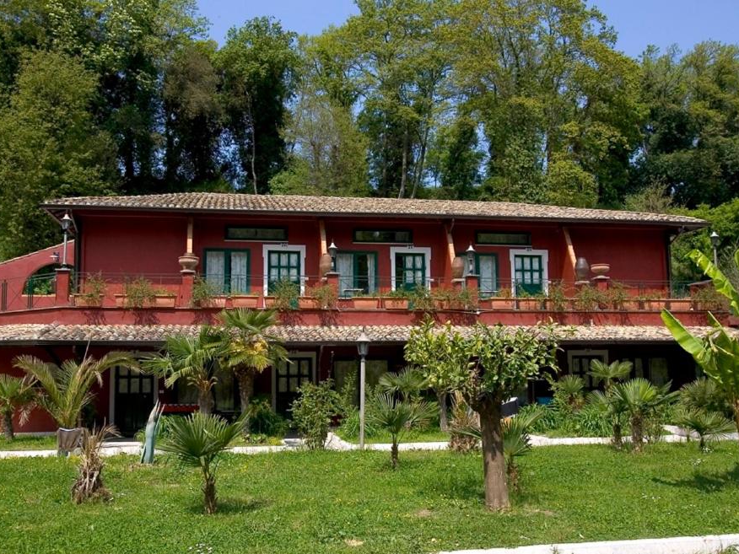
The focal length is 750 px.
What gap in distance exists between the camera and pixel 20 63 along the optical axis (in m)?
34.9

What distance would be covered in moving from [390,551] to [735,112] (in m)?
43.8

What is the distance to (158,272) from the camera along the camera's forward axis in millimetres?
20149

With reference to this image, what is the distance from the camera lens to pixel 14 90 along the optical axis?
35.6 meters

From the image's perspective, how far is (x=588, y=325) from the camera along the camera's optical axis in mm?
19843

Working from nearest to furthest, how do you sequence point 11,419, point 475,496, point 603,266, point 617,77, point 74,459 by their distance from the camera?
point 475,496 < point 74,459 < point 11,419 < point 603,266 < point 617,77

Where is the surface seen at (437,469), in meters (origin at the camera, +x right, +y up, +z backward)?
(1.11, -3.14, -12.19)

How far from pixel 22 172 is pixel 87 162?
141 inches

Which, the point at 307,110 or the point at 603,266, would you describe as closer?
the point at 603,266

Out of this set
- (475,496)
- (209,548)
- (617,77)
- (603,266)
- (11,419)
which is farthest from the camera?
(617,77)

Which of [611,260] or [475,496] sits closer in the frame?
[475,496]

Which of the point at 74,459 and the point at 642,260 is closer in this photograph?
the point at 74,459

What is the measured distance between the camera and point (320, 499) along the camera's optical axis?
10.0m

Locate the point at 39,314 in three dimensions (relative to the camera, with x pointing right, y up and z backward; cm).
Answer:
(-799, -90, -1789)

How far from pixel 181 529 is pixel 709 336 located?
782 cm

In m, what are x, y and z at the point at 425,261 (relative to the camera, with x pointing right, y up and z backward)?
(1.64, 0.44, -21.81)

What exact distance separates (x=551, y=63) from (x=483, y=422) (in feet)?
111

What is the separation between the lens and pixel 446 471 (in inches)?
471

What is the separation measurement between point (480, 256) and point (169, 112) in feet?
86.3

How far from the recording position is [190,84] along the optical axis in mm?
40796

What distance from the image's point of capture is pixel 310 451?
14.4 meters

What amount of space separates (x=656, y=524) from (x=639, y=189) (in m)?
37.8

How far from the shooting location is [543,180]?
121 ft
